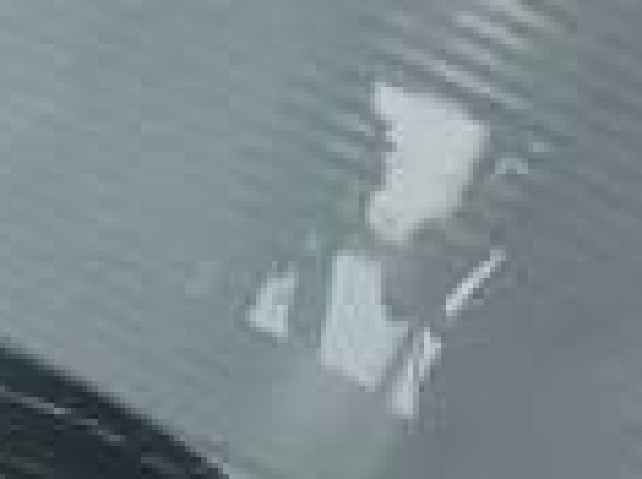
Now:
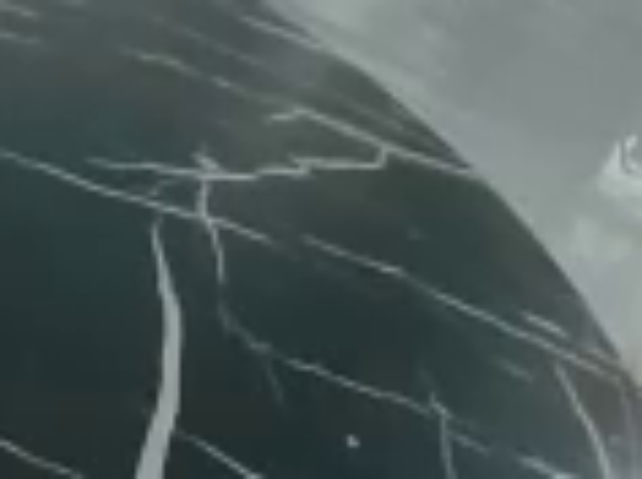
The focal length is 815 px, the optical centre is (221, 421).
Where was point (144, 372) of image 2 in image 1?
out of view
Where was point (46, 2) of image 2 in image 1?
out of view
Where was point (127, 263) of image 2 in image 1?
out of view
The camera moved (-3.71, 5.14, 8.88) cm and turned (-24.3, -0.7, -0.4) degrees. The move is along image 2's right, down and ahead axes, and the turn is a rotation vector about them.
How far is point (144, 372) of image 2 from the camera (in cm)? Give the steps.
Same point in image 1: out of view, so can't triangulate
Depth ~ 22.5 cm
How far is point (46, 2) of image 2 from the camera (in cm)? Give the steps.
Same point in image 1: out of view, so can't triangulate
Depth ~ 39.3 cm
